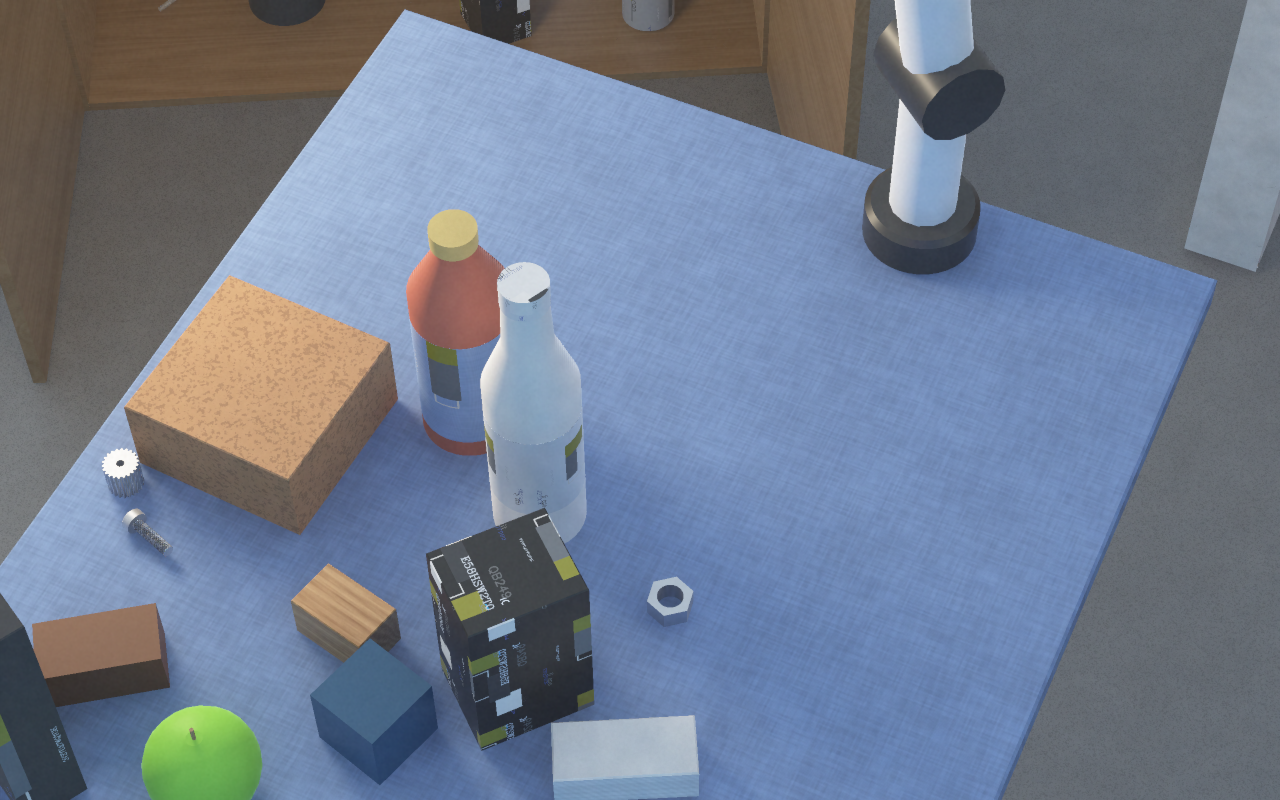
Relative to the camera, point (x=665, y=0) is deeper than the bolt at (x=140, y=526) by 4.5 feet.
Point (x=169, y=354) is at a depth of 5.3 feet.
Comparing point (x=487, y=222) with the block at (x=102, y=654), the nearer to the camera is the block at (x=102, y=654).
